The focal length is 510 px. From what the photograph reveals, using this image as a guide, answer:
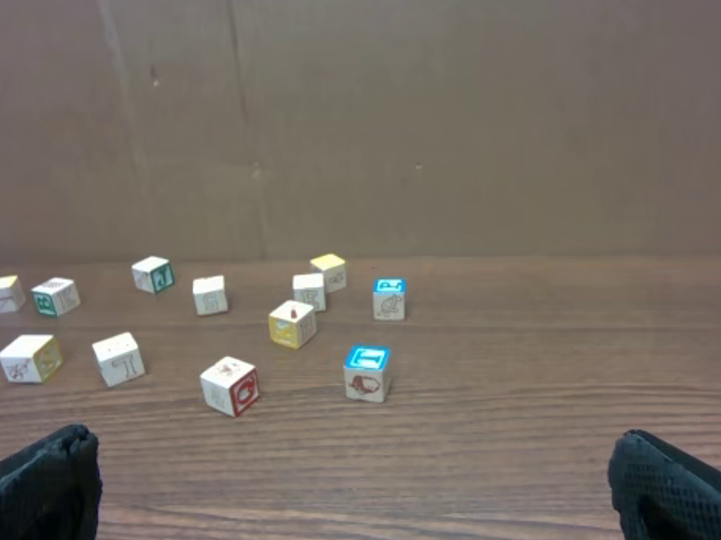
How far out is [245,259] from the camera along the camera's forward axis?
660 mm

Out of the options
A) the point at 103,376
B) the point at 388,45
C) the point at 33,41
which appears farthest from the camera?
the point at 33,41

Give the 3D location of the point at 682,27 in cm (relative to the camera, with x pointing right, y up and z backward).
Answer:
(32.4, 24.4, -50.6)

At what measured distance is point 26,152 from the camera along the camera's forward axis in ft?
2.083

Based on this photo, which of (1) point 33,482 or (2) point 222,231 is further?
(2) point 222,231

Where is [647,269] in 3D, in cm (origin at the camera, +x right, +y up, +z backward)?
(32.3, 0.1, -57.0)

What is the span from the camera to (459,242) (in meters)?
0.628

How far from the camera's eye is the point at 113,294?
0.587m

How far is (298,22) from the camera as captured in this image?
0.538m

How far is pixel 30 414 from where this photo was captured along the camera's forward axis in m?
0.402

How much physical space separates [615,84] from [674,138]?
9.2cm

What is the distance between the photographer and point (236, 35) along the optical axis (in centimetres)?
54.9

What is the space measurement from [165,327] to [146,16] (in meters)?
0.334

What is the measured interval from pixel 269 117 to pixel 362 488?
421mm

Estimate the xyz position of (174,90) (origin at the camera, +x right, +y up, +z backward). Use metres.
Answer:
(-0.210, 0.203, -0.580)

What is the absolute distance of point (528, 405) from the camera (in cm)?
37.9

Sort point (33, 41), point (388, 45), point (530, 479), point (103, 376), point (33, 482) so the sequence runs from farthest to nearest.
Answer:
1. point (33, 41)
2. point (388, 45)
3. point (103, 376)
4. point (530, 479)
5. point (33, 482)

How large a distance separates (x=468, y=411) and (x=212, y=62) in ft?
1.483

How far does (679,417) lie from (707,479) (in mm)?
341

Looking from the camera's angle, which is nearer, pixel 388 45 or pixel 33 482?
pixel 33 482

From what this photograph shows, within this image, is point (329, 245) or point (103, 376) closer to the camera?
point (103, 376)

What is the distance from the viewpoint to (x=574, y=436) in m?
0.346

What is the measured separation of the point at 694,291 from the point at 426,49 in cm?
37.5
